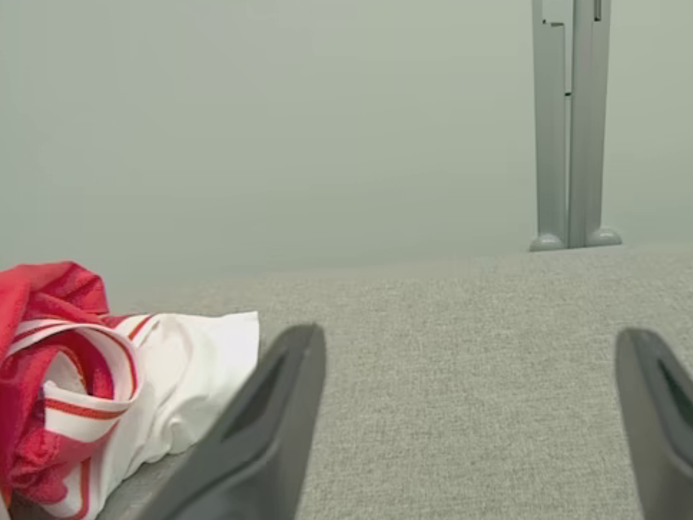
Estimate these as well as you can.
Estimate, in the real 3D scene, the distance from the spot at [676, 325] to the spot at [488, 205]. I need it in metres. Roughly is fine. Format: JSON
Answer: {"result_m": 0.44}
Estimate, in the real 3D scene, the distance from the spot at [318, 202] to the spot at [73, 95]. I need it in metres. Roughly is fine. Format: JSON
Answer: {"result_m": 0.26}
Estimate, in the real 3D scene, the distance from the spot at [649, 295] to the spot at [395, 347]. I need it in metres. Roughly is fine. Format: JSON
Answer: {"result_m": 0.15}
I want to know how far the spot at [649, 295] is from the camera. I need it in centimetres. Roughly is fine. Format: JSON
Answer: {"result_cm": 38}
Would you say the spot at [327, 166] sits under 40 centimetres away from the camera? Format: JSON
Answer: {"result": false}
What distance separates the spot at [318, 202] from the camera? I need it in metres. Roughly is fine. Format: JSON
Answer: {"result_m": 0.78}
